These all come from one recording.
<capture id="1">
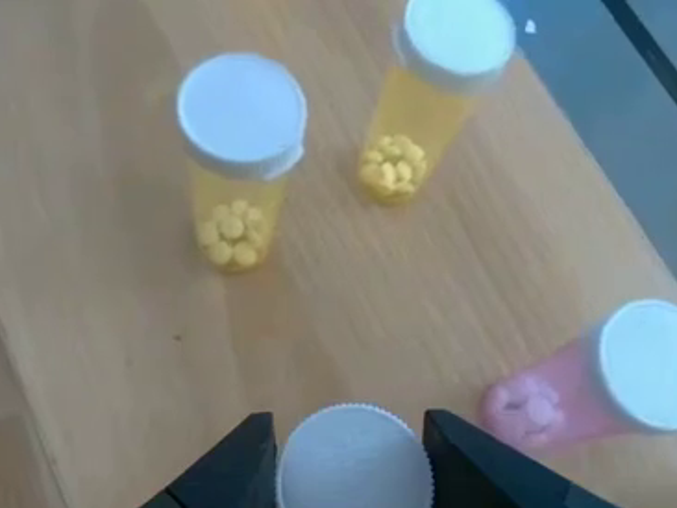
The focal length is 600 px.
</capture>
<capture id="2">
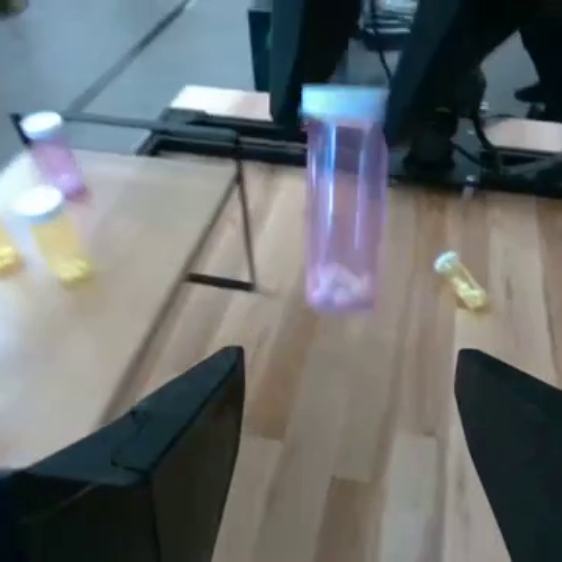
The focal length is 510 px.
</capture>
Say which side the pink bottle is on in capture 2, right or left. left
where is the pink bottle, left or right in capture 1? right
